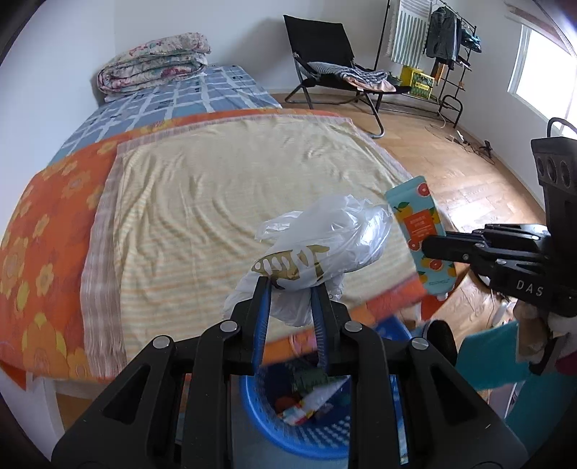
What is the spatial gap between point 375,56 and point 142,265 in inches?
92.21

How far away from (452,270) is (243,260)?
0.738 feet

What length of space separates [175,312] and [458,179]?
1622mm

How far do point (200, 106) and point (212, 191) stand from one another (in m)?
0.556

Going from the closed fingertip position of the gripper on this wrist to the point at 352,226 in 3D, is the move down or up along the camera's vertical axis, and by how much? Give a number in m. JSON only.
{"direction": "up", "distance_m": 0.036}

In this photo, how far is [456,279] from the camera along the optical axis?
5.69 inches

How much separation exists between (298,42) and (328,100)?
0.621 metres

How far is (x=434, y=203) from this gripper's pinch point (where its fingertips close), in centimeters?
12.5

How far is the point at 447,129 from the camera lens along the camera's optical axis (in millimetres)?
1844

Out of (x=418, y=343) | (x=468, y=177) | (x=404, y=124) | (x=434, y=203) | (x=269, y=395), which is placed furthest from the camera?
(x=404, y=124)

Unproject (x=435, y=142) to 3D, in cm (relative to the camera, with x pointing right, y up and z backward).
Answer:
(125.6, 73.4, -150.6)

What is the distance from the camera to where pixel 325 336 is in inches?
2.94

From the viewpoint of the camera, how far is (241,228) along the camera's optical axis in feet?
0.971

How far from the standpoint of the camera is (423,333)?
49.7 cm

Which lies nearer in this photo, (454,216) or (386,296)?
(386,296)

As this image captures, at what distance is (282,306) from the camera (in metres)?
0.123

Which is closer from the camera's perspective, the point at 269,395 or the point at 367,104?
the point at 269,395

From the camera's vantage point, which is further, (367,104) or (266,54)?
(367,104)

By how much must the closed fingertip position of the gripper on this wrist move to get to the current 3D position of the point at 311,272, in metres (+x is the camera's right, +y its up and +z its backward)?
(0.011, 0.012, 0.021)

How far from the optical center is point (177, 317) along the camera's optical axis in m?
0.210

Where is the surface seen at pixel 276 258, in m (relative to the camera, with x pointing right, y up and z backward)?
(-0.007, -0.016, -0.115)

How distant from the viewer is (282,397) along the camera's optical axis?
35.7 cm

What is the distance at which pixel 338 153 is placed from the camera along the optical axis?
0.458 m

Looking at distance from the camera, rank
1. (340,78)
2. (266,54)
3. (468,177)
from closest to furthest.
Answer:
(340,78)
(468,177)
(266,54)

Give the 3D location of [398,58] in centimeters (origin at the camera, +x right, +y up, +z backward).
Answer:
(95.4, 148.2, -134.9)

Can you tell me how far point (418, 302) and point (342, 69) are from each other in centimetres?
108.4

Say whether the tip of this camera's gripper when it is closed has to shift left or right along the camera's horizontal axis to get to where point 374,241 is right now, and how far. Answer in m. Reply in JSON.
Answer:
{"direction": "right", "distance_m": 0.049}
